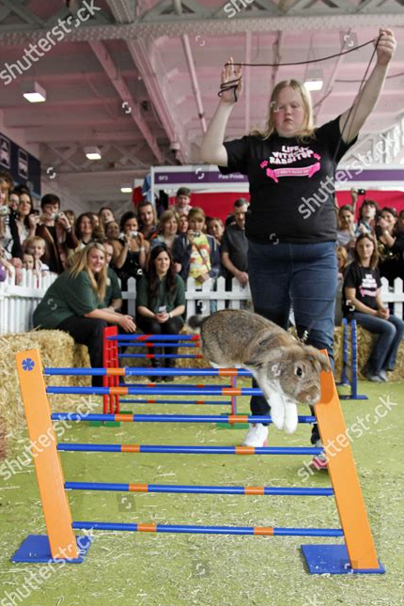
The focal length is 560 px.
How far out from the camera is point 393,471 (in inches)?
105

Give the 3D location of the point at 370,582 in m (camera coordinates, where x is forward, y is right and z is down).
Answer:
(1.68, 0.51, 0.84)

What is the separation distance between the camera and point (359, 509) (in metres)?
1.74

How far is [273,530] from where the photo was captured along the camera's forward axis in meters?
1.72

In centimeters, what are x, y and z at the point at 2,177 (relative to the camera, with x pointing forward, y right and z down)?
(530, -189, -119)

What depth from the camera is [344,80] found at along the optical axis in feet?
36.5

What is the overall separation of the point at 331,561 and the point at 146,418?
75 cm

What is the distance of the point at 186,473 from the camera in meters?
2.65

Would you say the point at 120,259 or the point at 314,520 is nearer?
the point at 314,520

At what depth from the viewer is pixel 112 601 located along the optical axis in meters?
1.56

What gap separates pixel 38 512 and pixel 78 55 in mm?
9093

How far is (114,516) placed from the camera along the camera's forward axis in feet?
7.11

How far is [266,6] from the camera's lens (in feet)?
21.8

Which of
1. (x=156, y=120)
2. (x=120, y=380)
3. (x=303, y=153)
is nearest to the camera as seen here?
(x=303, y=153)

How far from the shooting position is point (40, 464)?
1873mm

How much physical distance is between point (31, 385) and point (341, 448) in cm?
104

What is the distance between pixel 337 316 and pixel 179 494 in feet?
12.5

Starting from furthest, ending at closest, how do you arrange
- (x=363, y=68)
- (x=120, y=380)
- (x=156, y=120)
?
(x=156, y=120), (x=363, y=68), (x=120, y=380)

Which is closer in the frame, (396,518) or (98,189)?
(396,518)

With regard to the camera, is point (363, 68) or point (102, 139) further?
point (102, 139)

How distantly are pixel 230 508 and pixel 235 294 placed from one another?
3.95 meters

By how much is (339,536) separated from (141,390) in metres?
0.83

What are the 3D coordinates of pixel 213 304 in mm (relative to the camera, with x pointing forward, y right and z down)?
(6110, 128, 21)
